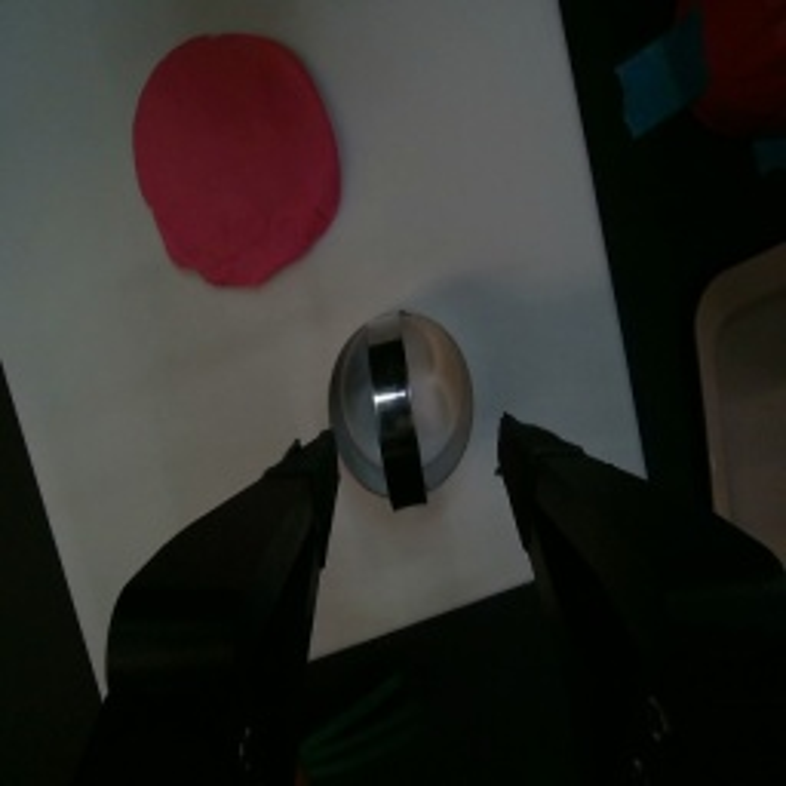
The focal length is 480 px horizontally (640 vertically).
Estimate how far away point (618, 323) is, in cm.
21.1
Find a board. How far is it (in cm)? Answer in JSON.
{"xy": [465, 185], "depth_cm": 20.4}
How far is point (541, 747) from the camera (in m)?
0.236
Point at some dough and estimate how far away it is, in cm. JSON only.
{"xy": [234, 155], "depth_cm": 20.1}
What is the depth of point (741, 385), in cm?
21.6
